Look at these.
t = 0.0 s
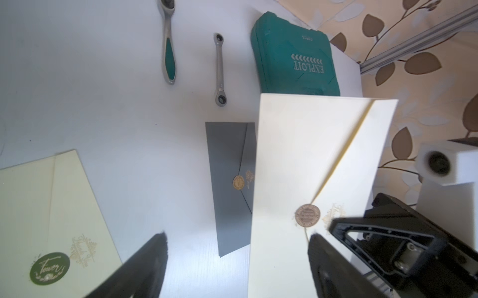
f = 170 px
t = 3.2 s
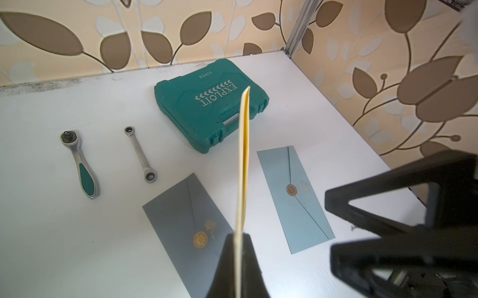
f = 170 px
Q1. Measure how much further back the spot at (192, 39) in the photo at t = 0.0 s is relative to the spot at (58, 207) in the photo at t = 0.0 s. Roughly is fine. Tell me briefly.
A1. 12 centimetres farther.

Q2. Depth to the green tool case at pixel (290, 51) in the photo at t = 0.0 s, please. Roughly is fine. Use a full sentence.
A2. The camera is 37 centimetres from the green tool case at pixel (290, 51) in the photo at t = 0.0 s.

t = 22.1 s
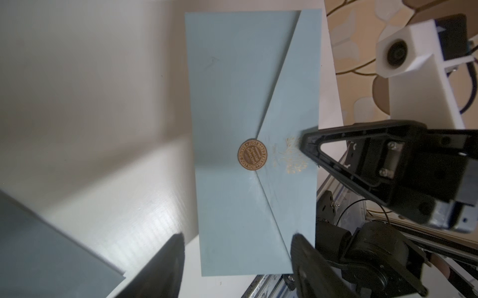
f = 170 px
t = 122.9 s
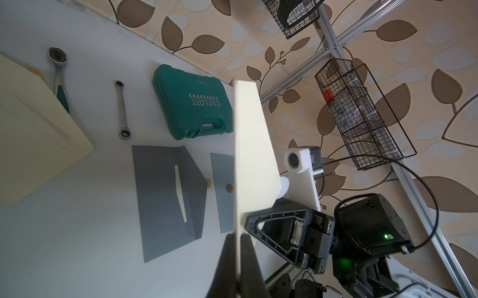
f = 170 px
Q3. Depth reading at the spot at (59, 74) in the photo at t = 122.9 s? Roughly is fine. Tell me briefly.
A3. 31 centimetres.

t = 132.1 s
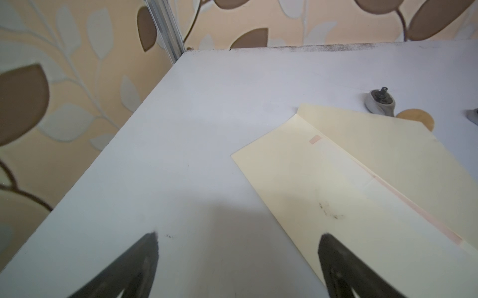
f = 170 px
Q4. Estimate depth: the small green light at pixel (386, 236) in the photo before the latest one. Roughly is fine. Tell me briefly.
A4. Somewhere near 21 centimetres.

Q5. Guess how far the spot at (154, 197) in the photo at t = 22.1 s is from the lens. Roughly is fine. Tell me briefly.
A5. About 16 centimetres.

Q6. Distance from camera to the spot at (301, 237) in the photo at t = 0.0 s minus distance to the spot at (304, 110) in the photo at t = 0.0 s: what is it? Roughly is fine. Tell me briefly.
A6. About 4 centimetres further away.

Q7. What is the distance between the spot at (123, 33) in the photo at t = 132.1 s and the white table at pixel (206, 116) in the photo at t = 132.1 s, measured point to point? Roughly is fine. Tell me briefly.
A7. My estimate is 22 centimetres.

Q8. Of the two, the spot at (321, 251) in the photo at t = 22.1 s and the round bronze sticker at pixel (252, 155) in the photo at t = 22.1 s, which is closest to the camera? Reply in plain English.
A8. The round bronze sticker at pixel (252, 155) in the photo at t = 22.1 s, it seems.

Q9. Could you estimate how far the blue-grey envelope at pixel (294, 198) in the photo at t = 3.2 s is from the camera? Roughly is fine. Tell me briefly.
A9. Close to 38 centimetres.

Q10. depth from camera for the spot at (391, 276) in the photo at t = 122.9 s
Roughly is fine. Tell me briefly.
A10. 24 centimetres from the camera.

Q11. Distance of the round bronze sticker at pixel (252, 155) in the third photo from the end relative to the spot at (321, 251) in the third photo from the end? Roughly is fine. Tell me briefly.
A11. My estimate is 27 centimetres.

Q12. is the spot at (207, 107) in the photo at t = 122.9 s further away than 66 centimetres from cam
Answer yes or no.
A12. No.

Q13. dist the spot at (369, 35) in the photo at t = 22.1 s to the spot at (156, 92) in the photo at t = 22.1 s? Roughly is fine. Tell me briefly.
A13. Around 47 centimetres.

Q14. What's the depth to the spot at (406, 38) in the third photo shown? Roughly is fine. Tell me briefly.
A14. Around 14 centimetres.

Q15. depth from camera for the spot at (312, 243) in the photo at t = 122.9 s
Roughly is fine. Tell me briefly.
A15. It's roughly 20 centimetres from the lens.

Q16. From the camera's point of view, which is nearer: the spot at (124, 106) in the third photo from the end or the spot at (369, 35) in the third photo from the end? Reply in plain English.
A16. The spot at (124, 106) in the third photo from the end, I think.

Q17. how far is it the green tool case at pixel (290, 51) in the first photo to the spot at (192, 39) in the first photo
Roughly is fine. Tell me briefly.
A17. ~21 centimetres

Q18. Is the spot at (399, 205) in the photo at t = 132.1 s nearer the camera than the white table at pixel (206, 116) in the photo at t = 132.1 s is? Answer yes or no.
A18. Yes.

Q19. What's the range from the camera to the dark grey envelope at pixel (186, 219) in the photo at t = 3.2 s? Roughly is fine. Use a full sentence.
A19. The dark grey envelope at pixel (186, 219) in the photo at t = 3.2 s sits about 31 centimetres away.

